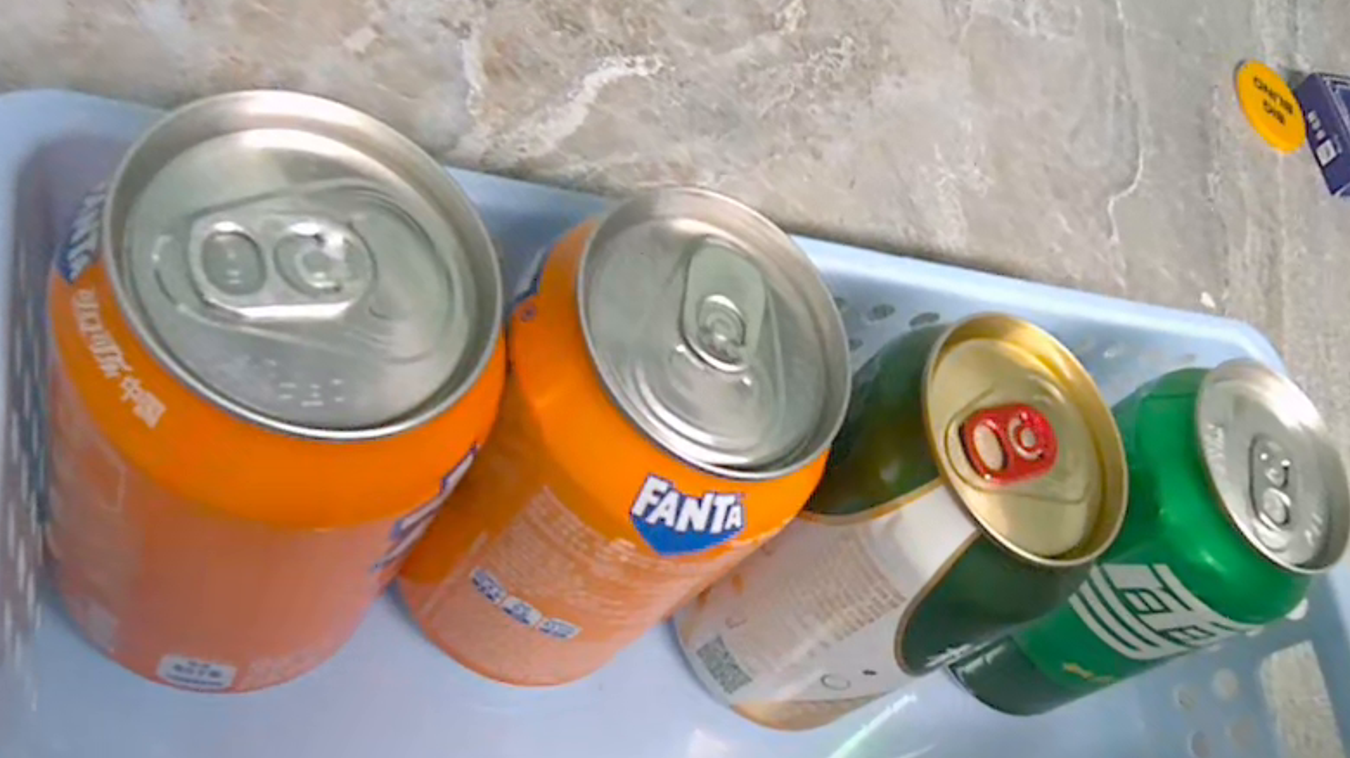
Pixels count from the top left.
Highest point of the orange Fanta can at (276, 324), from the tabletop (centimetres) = 11.7
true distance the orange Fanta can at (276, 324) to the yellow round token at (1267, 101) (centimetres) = 56.2
